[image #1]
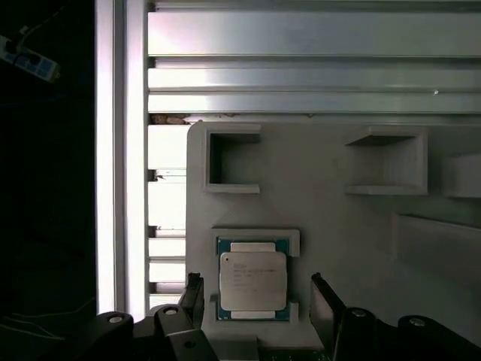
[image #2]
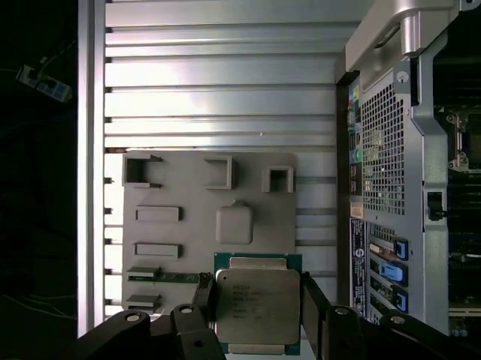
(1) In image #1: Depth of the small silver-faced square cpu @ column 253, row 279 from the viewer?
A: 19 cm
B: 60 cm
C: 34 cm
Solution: A
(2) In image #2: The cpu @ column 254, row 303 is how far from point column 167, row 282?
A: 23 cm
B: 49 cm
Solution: A
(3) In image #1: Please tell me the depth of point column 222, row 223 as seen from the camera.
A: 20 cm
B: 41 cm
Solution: A
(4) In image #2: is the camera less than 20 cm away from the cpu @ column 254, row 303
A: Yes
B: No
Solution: A
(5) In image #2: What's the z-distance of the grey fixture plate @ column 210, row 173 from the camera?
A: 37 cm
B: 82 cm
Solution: A
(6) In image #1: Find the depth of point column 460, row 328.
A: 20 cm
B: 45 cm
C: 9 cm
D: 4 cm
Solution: A
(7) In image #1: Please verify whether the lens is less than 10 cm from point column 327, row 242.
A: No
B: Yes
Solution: A
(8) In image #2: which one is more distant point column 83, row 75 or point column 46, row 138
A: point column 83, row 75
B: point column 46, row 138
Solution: B
